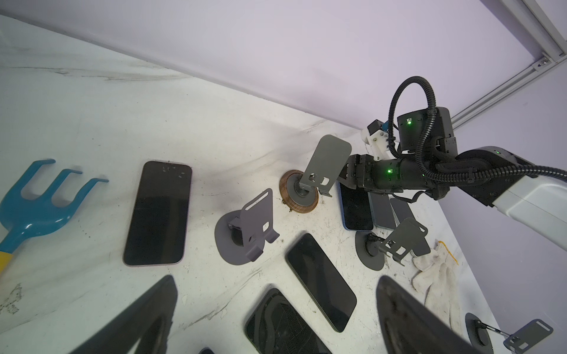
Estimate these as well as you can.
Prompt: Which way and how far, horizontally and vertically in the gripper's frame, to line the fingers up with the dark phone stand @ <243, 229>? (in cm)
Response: left by 4.5cm and down by 8.3cm

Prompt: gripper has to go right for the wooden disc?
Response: yes

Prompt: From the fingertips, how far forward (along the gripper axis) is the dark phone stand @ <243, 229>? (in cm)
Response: 13.2cm

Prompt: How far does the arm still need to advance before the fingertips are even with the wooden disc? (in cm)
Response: 26.8cm

